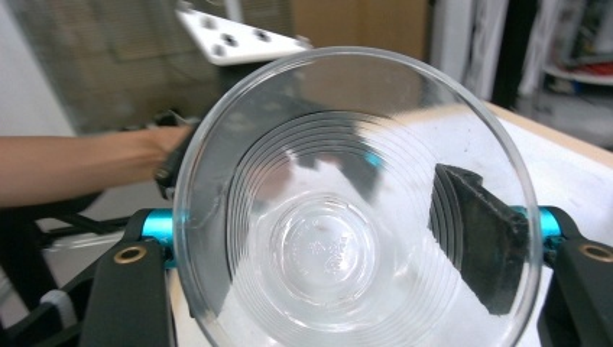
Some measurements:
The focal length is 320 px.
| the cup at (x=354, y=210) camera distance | 13 centimeters |
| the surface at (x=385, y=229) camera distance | 12 centimeters |
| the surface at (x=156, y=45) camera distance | 210 centimeters |
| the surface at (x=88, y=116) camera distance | 221 centimeters |
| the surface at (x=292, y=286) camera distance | 11 centimeters |
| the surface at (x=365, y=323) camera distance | 10 centimeters |
